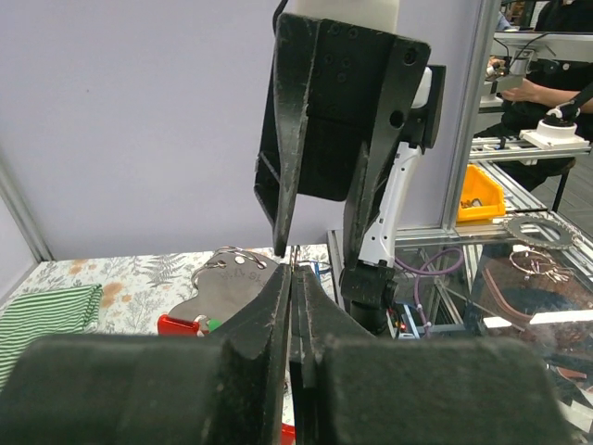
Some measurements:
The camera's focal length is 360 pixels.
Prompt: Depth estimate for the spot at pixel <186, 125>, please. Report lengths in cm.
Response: ~77 cm

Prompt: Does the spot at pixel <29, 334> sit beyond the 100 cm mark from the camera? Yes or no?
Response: no

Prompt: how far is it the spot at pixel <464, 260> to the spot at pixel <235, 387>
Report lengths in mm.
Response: ~843 mm

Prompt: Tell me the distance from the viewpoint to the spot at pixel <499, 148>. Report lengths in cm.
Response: ~129 cm

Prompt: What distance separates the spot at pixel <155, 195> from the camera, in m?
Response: ~0.85 m

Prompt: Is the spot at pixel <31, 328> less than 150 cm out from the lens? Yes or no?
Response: yes

